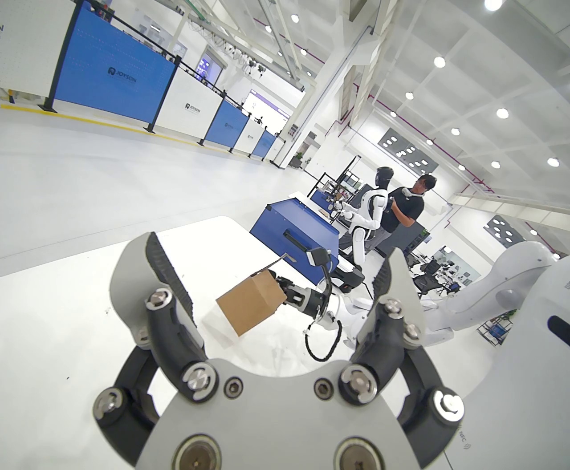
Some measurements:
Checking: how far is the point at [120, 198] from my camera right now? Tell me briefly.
Its depth is about 1.68m.
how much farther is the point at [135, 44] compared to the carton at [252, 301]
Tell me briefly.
Something like 1.98m.
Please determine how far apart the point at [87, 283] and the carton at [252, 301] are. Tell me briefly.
Around 0.30m.
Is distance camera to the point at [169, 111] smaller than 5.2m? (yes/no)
Yes
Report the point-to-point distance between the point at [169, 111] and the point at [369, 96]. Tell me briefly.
My estimate is 5.92m.
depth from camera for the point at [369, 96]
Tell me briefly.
Somewhere near 6.32m.
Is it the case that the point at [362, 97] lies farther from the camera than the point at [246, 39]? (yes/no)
Yes
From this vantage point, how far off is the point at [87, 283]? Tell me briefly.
I'd say 0.36m.
